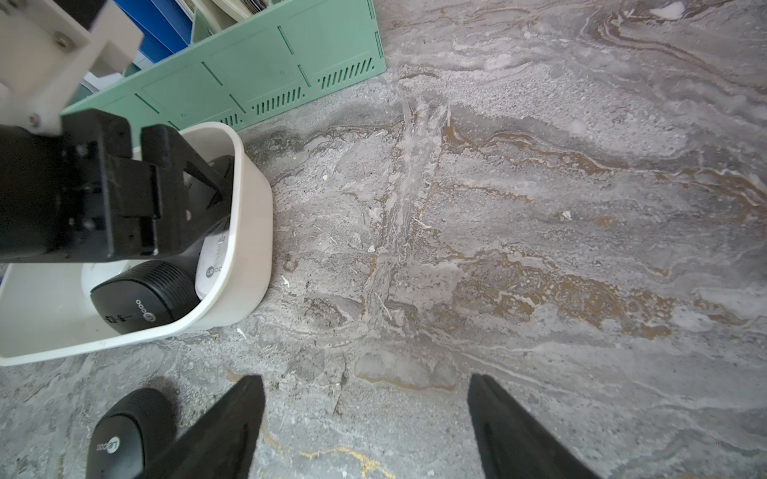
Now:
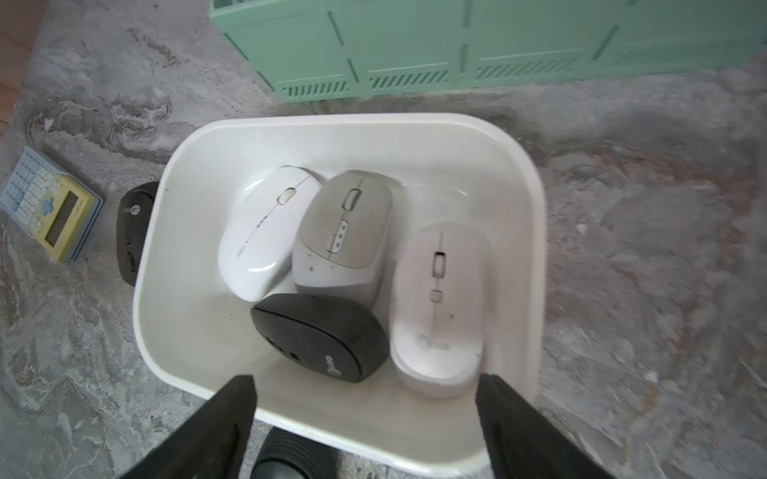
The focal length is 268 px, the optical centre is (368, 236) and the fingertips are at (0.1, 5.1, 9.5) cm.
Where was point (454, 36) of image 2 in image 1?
[220, 91]
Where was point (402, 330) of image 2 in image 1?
[199, 271]
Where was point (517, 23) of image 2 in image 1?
[247, 76]
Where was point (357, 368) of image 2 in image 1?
[162, 304]
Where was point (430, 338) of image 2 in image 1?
[214, 267]
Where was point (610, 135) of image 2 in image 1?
[333, 122]
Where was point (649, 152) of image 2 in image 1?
[353, 124]
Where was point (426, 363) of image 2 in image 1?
[210, 285]
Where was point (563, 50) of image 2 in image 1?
[287, 84]
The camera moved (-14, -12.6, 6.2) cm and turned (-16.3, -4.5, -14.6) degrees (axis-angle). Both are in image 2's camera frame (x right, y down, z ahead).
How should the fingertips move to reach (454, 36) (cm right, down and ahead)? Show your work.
Match in image 1: (220, 91)
Lens distortion: small
Corrected for the turn = (220, 91) rotated by (16.3, 4.5, 14.6) degrees = (273, -61)
Parallax in x = 273 - 454 = -181 px
Pixels from centre = 273 - 368 = -95 px
Depth = (focal length · move right - pixels from centre · move ahead) / parallax = (268 · (-14) - (-95) · 6.2) / (-181) = (-3752 - (-589)) / (-181) = -3163 / (-181) = 17.5 cm
Right of the camera ≈ 5.7 cm
Down from the camera ≈ -12.2 cm
Offset = (right, down, depth) - fingertips = (5.7, -12.2, 17.5) - (0.1, 5.1, 9.5) = (5.6, -17.3, 8.0) cm
Between the fingers? no
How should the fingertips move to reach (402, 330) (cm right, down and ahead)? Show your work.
Match in image 1: (199, 271)
Lens distortion: small
Corrected for the turn = (199, 271) rotated by (16.3, 4.5, 14.6) degrees = (230, 155)
Parallax in y = 155 - 330 = -175 px
Pixels from centre = 155 - 236 = -81 px
Depth = (focal length · move down - pixels from centre · move ahead) / parallax = (268 · (-12.6) - (-81) · 6.2) / (-175) = (-3376.8 - (-502.2)) / (-175) = -2874.6 / (-175) = 16.4 cm
Right of the camera ≈ 2.1 cm
Down from the camera ≈ 5.4 cm
Offset = (right, down, depth) - fingertips = (2.1, 5.4, 16.4) - (0.1, 5.1, 9.5) = (2.0, 0.3, 6.9) cm
Between the fingers? no
